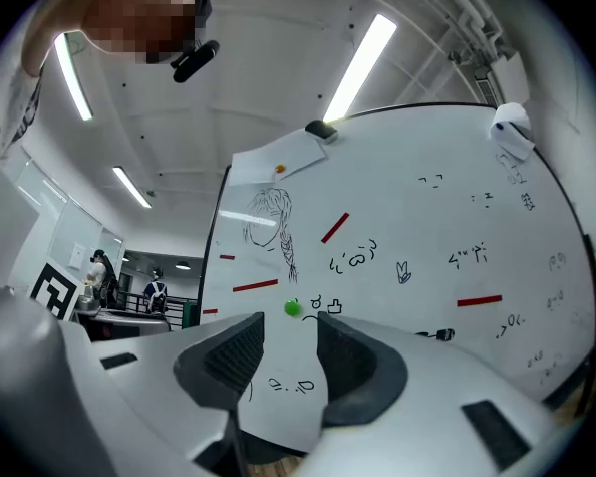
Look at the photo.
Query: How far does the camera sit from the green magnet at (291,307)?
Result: 27.4 cm.
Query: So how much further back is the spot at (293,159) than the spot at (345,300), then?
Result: 18.9 cm.
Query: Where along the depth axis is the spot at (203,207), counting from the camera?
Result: 379.8 cm.
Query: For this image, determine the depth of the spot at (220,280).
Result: 37.3 cm.
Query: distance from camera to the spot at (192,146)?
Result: 223.7 cm.
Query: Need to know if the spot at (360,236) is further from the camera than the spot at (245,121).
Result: No.
